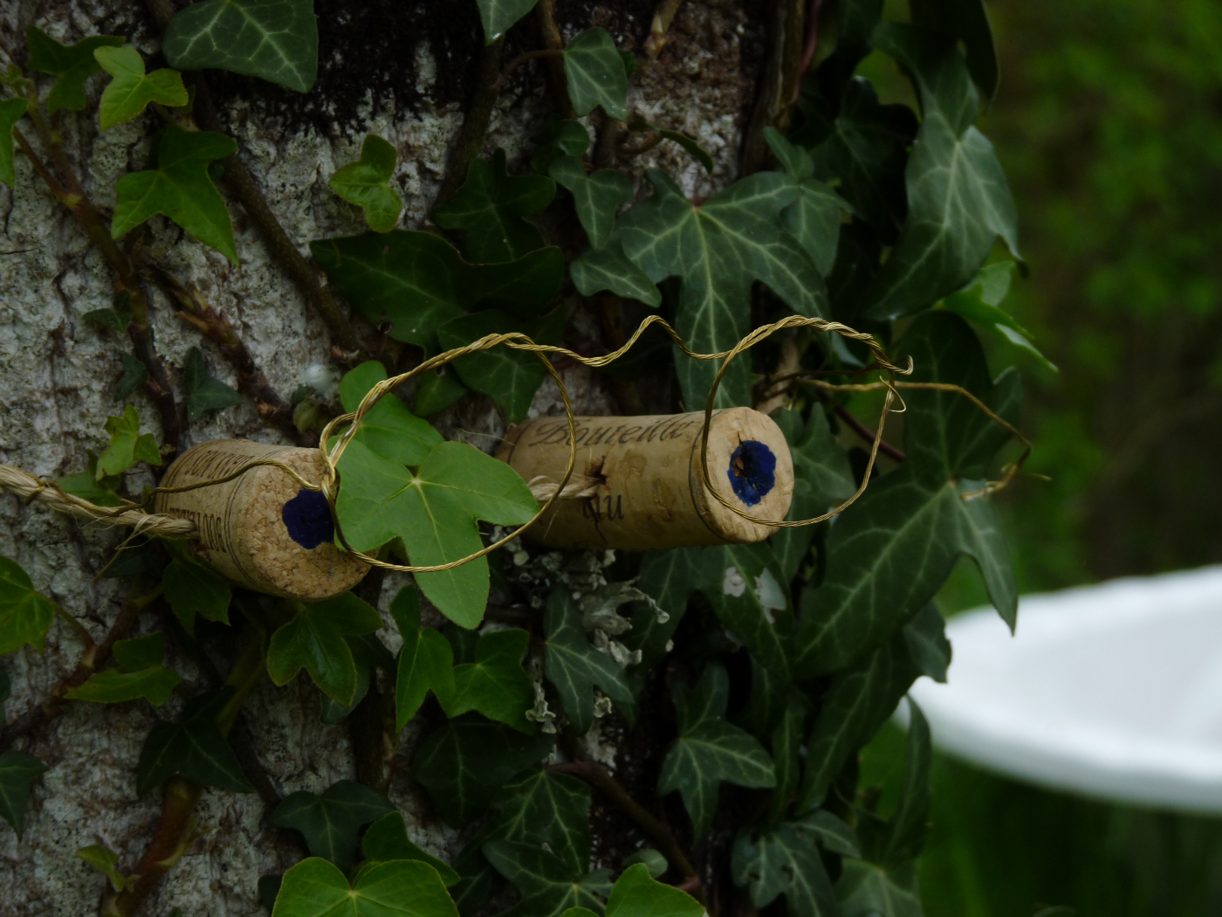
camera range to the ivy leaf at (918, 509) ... 286 millimeters
